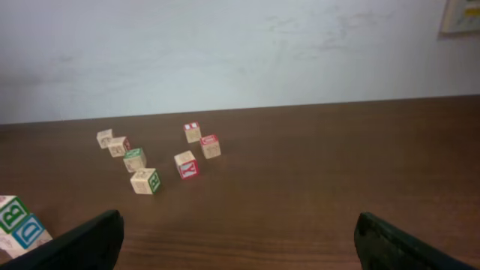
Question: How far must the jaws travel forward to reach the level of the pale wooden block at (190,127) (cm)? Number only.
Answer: 39.4

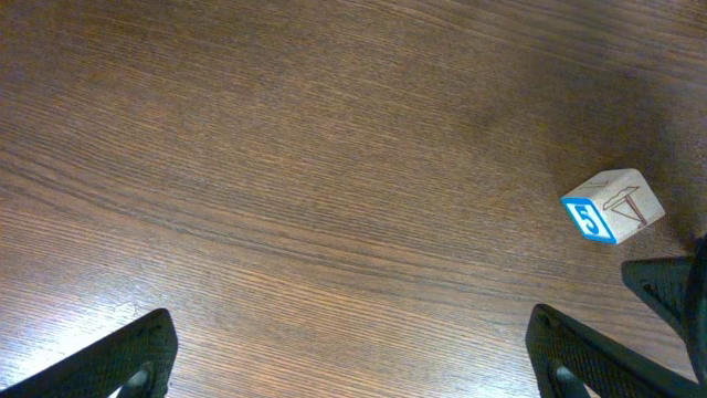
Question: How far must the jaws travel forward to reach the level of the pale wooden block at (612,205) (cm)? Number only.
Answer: 10.1

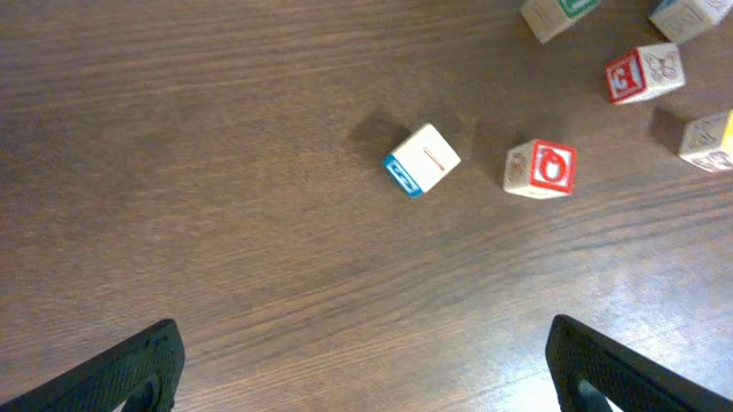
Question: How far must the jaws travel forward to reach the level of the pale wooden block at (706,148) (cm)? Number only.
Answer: 18.4

